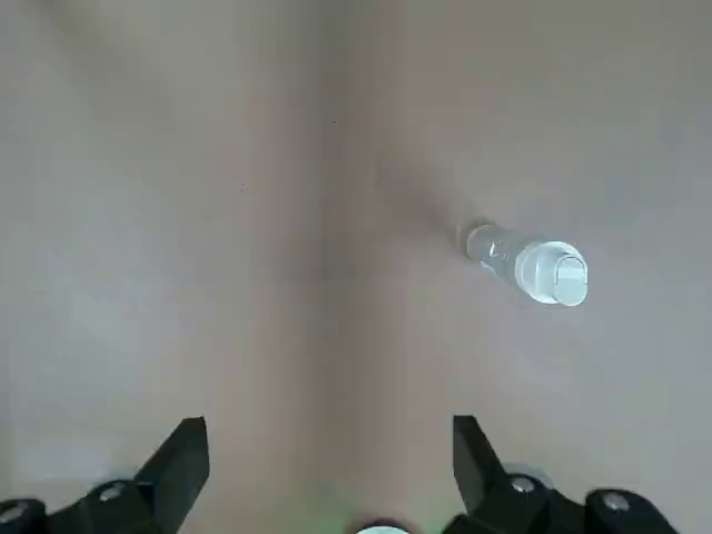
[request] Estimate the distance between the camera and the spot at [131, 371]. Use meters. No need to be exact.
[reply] 0.66 m
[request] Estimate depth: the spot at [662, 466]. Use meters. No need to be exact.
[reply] 0.68 m
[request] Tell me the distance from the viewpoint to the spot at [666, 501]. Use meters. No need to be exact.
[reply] 0.69 m
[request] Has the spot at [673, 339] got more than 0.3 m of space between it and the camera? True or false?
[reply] True
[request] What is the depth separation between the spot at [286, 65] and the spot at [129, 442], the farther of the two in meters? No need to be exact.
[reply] 0.10 m
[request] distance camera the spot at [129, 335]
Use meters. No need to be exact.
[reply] 0.65 m
